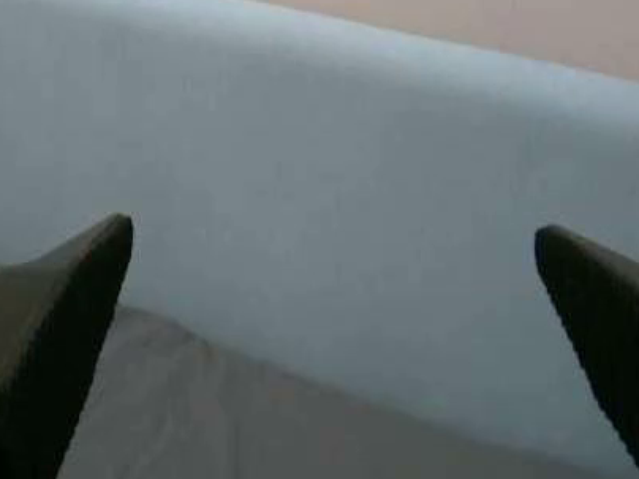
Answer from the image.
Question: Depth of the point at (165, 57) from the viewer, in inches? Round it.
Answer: 24

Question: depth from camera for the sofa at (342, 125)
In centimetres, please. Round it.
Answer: 57

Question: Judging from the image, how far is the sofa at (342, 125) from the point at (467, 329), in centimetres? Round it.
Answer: 22

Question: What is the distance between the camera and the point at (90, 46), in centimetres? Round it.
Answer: 63

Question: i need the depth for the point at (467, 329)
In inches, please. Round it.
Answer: 23

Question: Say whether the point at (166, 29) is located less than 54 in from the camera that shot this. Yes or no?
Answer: Yes

